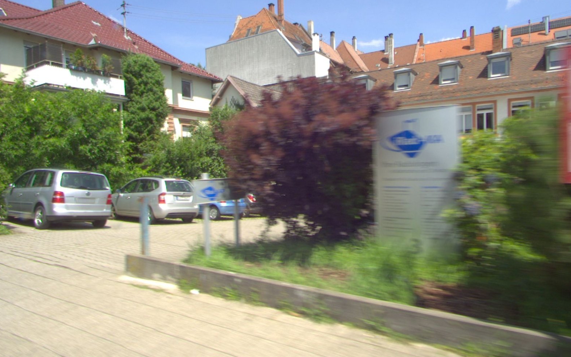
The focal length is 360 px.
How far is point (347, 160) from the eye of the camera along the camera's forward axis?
16.2 feet

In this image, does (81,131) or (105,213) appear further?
(81,131)

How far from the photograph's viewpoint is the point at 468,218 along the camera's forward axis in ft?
12.4

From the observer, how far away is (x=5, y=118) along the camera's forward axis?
39.7 ft

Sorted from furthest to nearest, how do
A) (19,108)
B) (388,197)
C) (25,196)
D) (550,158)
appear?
(19,108), (25,196), (388,197), (550,158)

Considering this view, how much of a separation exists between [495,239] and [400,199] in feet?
3.91

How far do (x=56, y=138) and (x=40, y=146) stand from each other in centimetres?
74

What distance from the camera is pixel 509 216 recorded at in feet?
8.67

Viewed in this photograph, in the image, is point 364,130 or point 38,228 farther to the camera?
point 38,228

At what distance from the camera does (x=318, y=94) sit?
423cm

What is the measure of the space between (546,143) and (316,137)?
7.85 ft

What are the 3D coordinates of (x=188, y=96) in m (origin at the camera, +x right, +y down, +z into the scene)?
(-6.68, -5.42, 24.74)

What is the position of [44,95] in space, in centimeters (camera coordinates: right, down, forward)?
(-918, -305, 1380)

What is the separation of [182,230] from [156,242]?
2.68 m

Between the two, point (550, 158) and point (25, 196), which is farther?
point (25, 196)

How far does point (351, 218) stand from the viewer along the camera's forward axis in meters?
5.45

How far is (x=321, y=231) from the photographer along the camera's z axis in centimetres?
635

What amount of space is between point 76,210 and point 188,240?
3775 millimetres

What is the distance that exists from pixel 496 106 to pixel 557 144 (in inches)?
861

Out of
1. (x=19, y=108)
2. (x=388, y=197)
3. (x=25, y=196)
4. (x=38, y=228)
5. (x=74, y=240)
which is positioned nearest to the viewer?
(x=388, y=197)

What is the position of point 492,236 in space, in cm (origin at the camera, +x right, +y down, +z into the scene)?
(243, 66, 413)

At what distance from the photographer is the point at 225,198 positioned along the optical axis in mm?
5207

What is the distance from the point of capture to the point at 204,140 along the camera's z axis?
20.4 m
